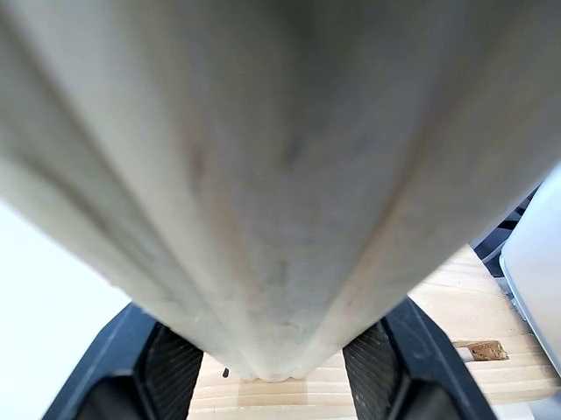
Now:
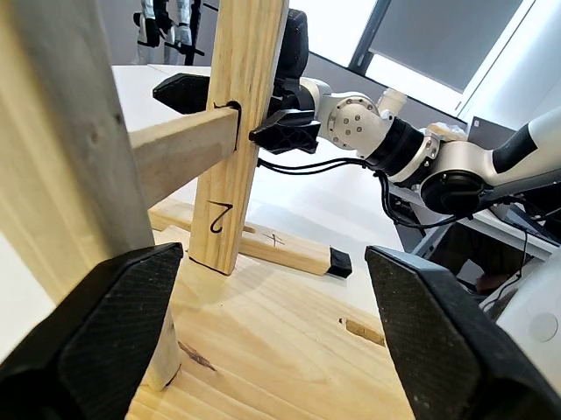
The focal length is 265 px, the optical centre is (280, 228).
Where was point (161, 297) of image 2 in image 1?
on the gripper
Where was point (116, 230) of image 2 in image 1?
moved
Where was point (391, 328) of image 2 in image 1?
on the gripper
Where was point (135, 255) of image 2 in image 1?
on the gripper
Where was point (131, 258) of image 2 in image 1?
on the gripper
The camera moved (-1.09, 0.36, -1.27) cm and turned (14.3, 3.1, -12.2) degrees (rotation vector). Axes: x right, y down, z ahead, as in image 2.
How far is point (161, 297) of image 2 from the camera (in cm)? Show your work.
Match in image 1: it moves with the camera, so can't triangulate
Depth ~ 8.3 cm
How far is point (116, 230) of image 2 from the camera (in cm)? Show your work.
Match in image 1: it moved, so can't triangulate
Depth ~ 7.5 cm
